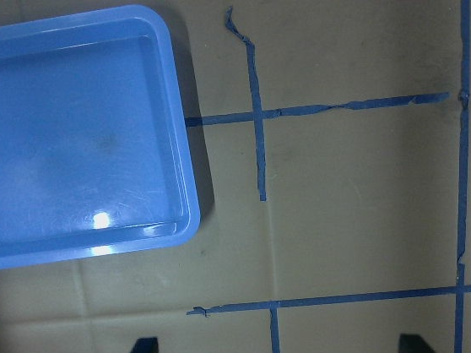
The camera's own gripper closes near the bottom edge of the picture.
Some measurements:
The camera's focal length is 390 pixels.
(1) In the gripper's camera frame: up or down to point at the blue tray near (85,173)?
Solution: up
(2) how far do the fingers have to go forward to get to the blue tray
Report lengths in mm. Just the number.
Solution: 318
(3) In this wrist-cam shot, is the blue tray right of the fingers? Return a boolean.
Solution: False
